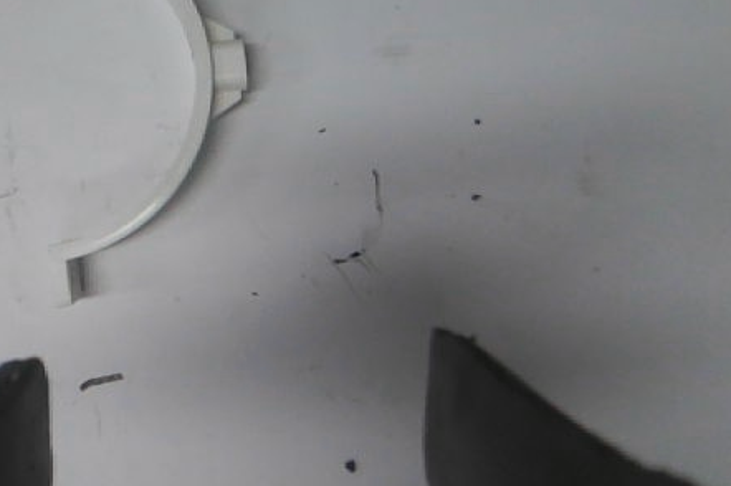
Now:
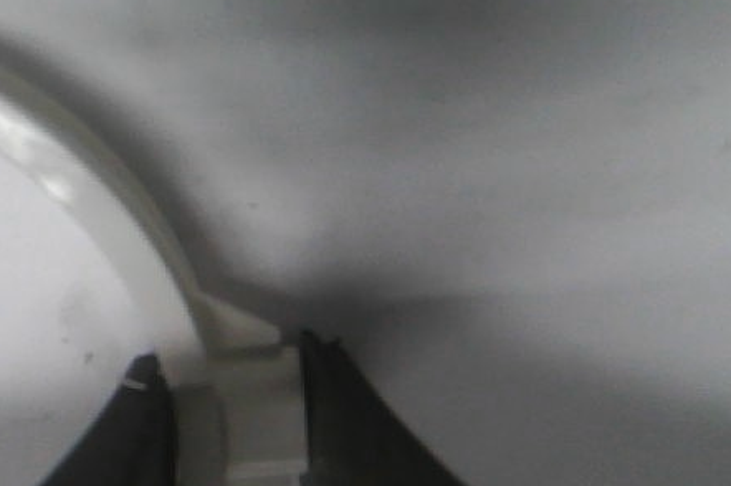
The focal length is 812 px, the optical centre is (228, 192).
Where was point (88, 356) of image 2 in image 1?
out of view
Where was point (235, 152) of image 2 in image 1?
out of view
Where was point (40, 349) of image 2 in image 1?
out of view
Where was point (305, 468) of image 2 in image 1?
on the gripper
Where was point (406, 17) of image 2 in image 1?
out of view
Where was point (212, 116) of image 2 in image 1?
out of view
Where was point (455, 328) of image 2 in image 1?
out of view
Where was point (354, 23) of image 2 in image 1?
out of view
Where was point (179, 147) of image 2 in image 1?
out of view
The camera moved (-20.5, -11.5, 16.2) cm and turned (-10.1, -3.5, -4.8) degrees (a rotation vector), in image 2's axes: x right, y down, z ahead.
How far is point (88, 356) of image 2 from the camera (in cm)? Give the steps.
Same point in image 1: out of view, so can't triangulate
Depth by eye ≈ 13.0 cm
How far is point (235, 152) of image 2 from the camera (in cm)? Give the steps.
Same point in image 1: out of view, so can't triangulate
Depth by eye ≈ 12.4 cm
